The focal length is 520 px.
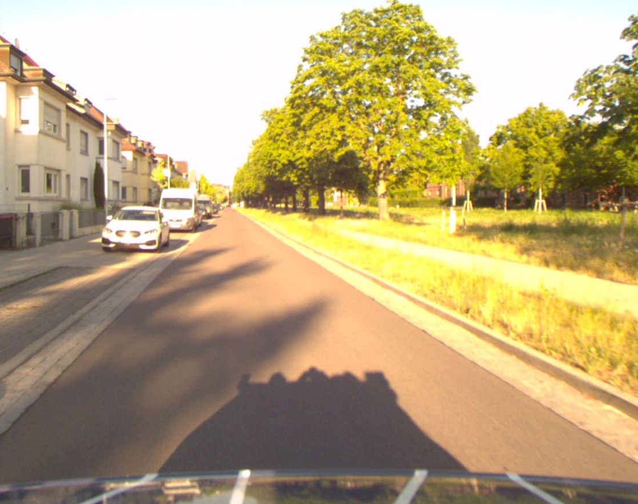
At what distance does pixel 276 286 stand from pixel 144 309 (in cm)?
319

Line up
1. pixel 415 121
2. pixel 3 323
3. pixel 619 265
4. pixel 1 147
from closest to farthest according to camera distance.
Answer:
1. pixel 3 323
2. pixel 619 265
3. pixel 1 147
4. pixel 415 121

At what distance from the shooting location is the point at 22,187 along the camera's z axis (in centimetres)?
2183

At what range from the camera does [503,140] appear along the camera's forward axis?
6370 centimetres

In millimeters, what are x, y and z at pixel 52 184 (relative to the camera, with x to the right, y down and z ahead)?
(-13237, -3304, 23987)

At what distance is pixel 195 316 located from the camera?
766cm

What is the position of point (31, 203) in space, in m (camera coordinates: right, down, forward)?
(-12.97, -2.15, 21.75)

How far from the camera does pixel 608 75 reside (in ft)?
39.7

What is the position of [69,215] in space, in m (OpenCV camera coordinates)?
(-10.17, -1.44, 19.93)

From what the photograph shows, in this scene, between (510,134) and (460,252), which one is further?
(510,134)

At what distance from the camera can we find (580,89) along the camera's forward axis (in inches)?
501

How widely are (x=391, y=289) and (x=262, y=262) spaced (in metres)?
5.04

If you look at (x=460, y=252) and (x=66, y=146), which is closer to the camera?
(x=460, y=252)

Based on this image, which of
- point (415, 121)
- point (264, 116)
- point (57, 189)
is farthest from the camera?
point (264, 116)

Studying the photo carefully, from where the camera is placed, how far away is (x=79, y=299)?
8.78 meters

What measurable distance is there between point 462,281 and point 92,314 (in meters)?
6.62

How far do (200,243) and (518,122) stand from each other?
5272cm

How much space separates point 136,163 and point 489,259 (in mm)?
44758

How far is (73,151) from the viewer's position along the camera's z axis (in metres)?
29.7

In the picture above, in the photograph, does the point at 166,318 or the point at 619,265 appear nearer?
the point at 166,318

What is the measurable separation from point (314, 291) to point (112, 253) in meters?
8.85

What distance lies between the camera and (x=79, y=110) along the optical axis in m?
30.0

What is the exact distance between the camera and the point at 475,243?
17135 millimetres
